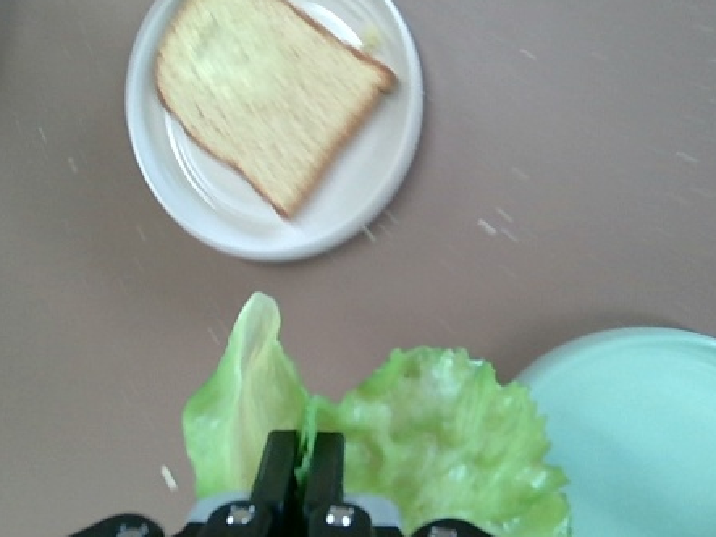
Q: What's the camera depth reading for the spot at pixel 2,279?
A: 0.488 metres
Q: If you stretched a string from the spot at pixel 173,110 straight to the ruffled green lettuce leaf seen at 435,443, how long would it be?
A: 0.320 metres
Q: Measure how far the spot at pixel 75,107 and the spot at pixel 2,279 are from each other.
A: 0.150 metres
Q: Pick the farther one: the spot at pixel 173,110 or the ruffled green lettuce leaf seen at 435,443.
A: The spot at pixel 173,110
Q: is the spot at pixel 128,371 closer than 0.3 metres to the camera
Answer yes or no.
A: No
